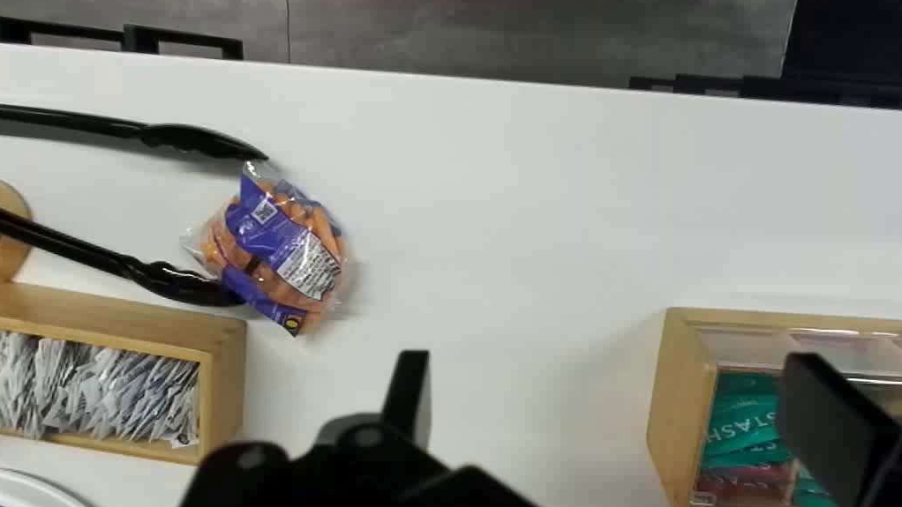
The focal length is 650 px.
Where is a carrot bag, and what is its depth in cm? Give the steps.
Position in the image: (269, 243)
Endpoints: (224, 206), (336, 294)
Span in pixels = √((336 - 224)² + (294 - 206)²) = 142 px
True span ≈ 9.5 cm
Distance = focal length × true span / span in pixels = 650 × 9.5 / 142 = 43.5 cm
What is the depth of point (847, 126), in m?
0.451
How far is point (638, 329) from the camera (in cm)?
49.2
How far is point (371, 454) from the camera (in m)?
0.110
